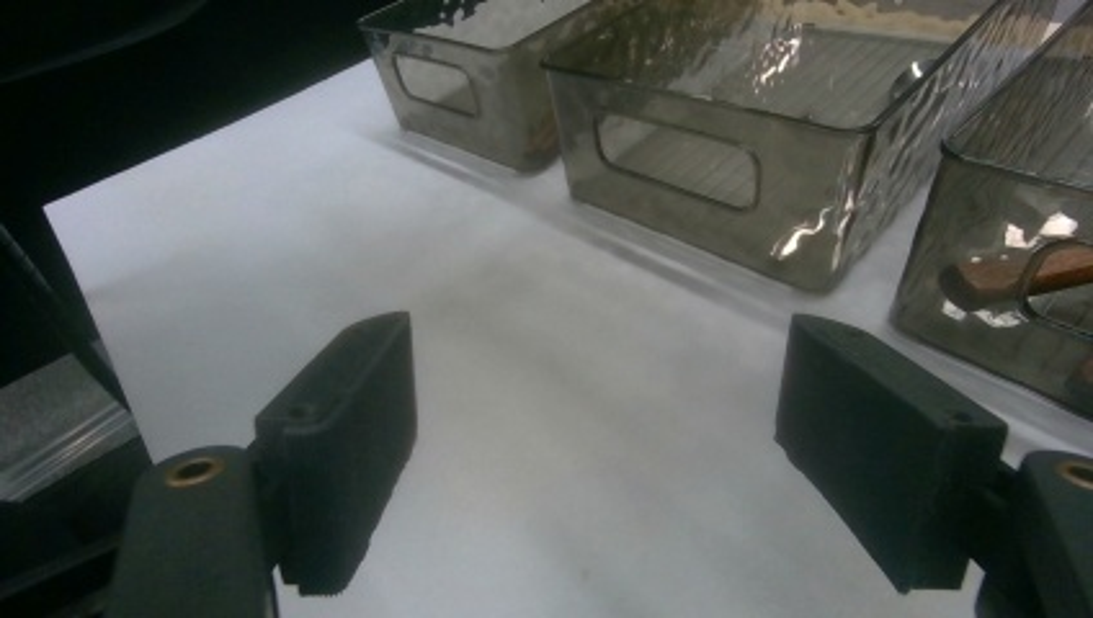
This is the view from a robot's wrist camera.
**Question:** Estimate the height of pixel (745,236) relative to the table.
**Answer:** 0.8 in

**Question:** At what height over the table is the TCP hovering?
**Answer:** 3.8 in

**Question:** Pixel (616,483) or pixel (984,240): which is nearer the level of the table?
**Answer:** pixel (616,483)

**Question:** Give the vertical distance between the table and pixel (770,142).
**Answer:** 2.7 in

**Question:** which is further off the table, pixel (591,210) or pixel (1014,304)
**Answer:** pixel (1014,304)

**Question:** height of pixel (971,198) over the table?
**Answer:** 2.6 in

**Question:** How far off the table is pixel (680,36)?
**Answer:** 1.8 in

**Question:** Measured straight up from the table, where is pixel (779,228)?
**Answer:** 1.2 in

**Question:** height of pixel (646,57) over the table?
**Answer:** 1.8 in

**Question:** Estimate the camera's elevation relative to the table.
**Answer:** 7.1 in

